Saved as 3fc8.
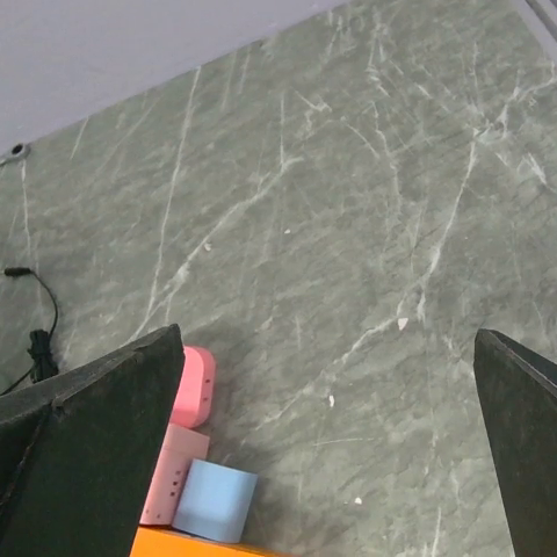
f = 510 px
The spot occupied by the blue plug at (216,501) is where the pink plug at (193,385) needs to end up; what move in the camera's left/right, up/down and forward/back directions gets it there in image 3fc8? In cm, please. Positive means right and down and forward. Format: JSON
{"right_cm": 2.4, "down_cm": 6.6, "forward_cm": -3.1}
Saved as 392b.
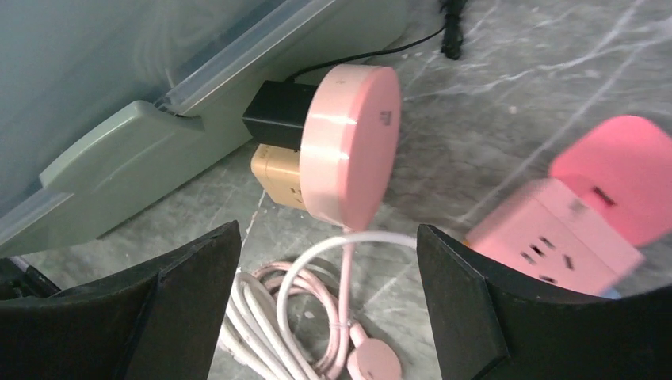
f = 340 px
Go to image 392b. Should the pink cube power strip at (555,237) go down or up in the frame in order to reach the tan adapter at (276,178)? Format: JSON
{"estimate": "up"}
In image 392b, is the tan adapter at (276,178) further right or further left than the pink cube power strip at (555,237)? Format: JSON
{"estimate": "left"}
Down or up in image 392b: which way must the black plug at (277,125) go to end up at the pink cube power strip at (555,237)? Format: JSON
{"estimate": "down"}
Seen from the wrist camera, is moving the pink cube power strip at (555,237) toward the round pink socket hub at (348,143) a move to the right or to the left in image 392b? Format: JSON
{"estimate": "left"}
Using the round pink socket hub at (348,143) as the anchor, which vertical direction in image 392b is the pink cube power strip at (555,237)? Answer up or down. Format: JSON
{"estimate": "down"}
